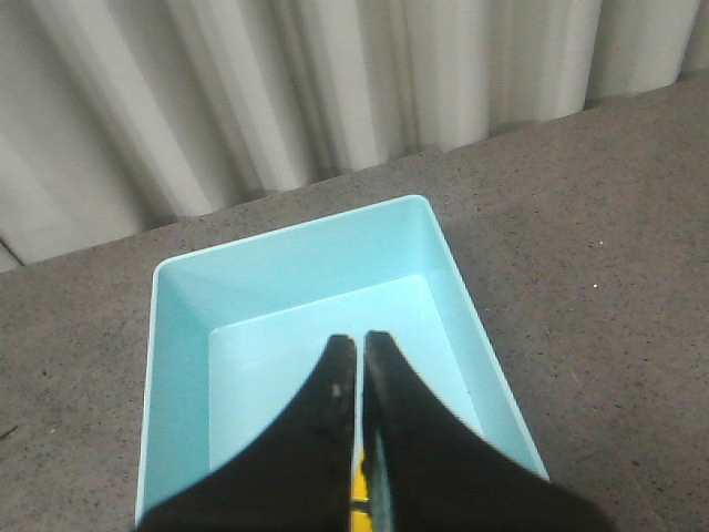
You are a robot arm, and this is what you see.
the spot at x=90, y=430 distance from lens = 19.1in
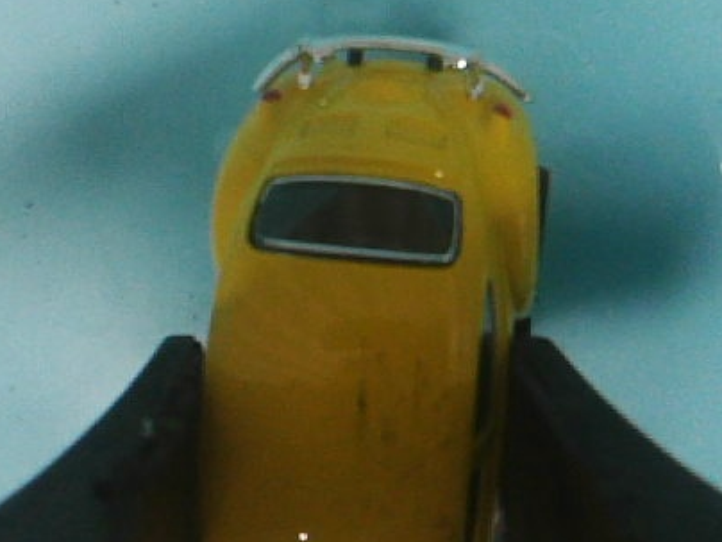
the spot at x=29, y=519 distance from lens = 2.9in
